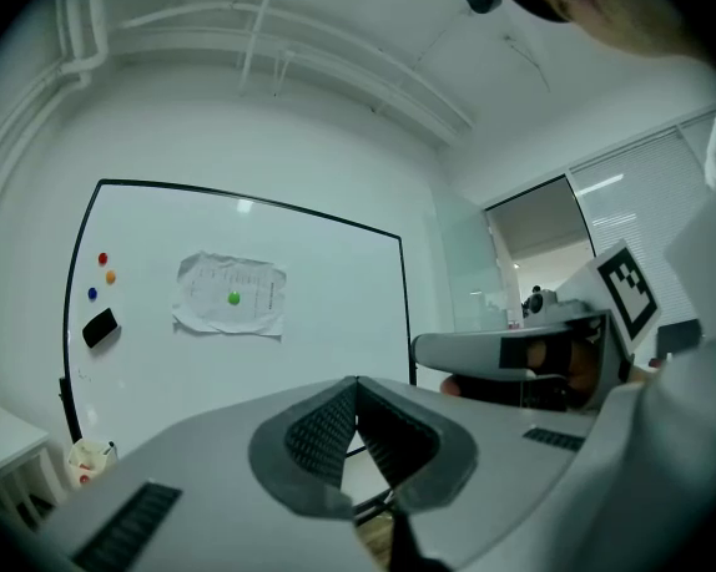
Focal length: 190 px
What's the camera depth reading for the spot at (449, 141)? In meters, please. Leave out the unit.
1.8
Tell me the distance from the camera to the spot at (252, 272). In meters, please. Leave out the unit.
0.5
What's the camera's distance to the spot at (417, 317)? In meters, please. Leave out the unit.
1.1
What's the distance from my viewpoint to the spot at (468, 257)? In meters, please. Leave out the unit.
1.4
Can you estimate how far the spot at (417, 317) is from the spot at (449, 141)? In meters, please. Leave out the unit.
2.2
What's the range from the camera to the spot at (277, 383)? In meters, please. Leave out the unit.
0.5
